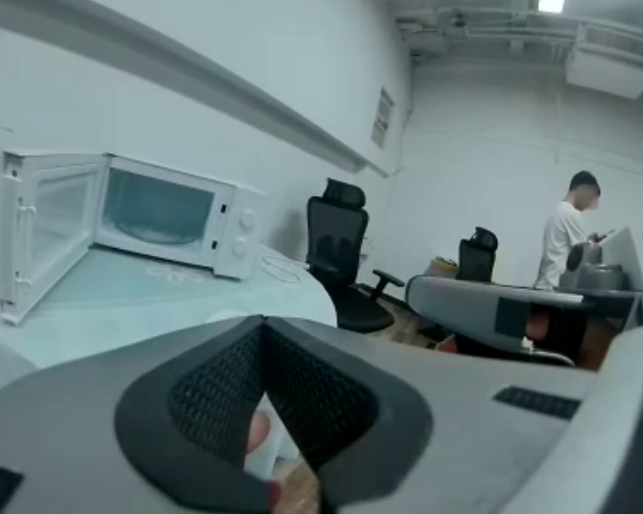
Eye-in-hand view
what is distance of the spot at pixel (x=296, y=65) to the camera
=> Roughly 120cm.
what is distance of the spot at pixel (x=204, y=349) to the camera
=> Roughly 9cm.
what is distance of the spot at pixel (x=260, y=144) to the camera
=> Roughly 140cm.
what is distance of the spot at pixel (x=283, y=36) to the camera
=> Roughly 104cm.
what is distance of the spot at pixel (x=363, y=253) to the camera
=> Roughly 309cm.
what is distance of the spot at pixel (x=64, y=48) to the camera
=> Roughly 42cm.
